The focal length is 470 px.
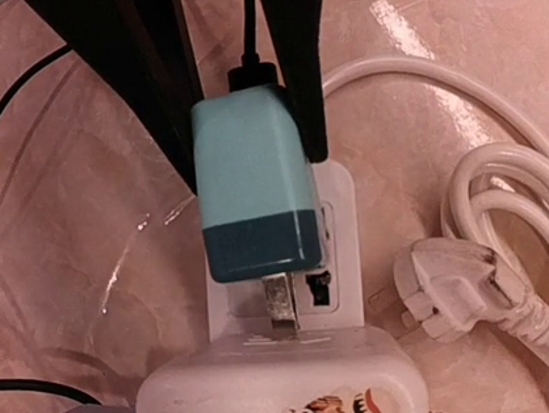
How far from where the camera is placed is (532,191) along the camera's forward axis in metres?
0.146

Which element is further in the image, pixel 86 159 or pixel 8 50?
pixel 8 50

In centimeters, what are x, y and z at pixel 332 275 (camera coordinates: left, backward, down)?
(-1.7, -13.7, 2.1)

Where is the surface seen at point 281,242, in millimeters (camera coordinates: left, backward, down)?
(-2, -101, 8)

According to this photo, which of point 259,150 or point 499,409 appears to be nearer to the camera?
point 259,150

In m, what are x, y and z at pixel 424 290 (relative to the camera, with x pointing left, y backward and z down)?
(-0.044, -0.130, 0.024)

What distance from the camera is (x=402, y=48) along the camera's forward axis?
0.582 feet

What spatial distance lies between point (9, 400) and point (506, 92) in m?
0.260

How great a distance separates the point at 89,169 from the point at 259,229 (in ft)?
0.400

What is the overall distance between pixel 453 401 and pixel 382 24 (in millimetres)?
152

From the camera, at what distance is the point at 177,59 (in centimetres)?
11.7

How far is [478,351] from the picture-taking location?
154 millimetres

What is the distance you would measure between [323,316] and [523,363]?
84 millimetres

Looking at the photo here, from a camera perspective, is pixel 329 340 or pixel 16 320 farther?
pixel 16 320

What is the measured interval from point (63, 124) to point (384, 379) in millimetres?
184

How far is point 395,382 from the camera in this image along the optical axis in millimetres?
75

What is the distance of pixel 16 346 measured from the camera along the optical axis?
0.615 feet

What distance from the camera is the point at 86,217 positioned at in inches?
7.48

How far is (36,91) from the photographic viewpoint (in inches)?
8.13

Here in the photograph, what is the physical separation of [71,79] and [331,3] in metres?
0.126

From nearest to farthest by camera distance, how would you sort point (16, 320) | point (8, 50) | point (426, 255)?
point (426, 255), point (16, 320), point (8, 50)

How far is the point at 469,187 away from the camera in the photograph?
154mm

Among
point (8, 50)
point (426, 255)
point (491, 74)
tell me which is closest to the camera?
point (426, 255)
